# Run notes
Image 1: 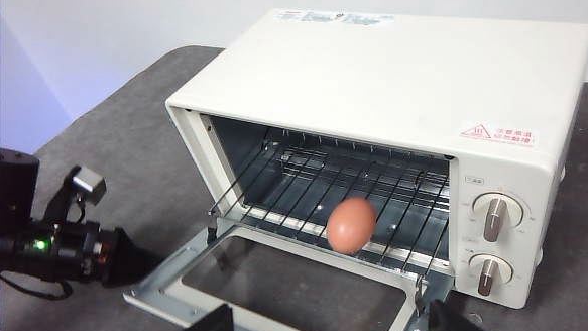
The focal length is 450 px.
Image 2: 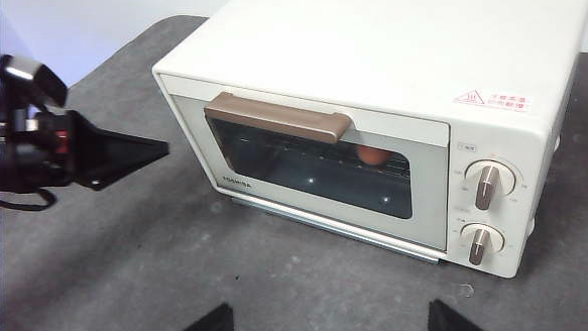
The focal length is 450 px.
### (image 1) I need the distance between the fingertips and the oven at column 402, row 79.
31.8 centimetres

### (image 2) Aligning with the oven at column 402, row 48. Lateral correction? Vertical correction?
Right 6.2 centimetres and up 5.8 centimetres

